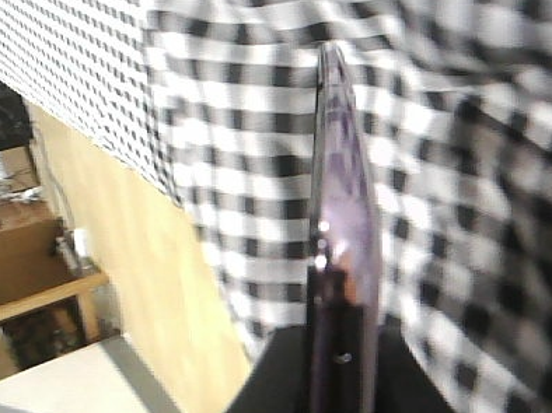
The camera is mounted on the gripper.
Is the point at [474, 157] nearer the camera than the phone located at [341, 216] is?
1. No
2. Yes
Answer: 1
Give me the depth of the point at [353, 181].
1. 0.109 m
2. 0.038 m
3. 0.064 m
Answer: 1
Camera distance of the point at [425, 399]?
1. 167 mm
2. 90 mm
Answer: 2
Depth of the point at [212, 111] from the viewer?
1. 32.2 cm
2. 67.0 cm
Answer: 1
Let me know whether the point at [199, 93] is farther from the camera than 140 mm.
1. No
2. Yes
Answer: 2
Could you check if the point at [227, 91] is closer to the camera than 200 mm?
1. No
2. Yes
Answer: 1
